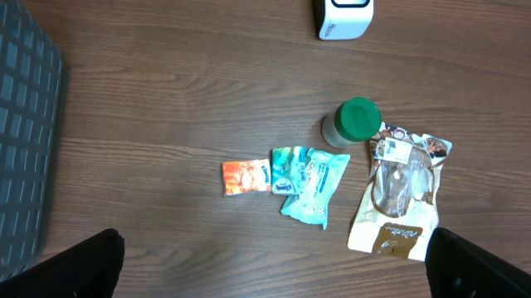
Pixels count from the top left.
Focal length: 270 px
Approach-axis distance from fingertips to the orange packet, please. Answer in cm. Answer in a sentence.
Measured along the approach axis, the fingertips are short of the orange packet by 28.6 cm.
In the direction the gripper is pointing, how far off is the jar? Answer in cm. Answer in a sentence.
Counting only the direction the gripper points, the jar is ahead of the jaw tips by 30.2 cm.
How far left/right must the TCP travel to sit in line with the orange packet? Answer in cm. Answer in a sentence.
The off-center distance of the orange packet from the gripper centerline is 3.1 cm to the left.
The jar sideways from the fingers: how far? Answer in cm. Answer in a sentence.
The sideways correction needed to align the end effector with the jar is 12.5 cm to the right.
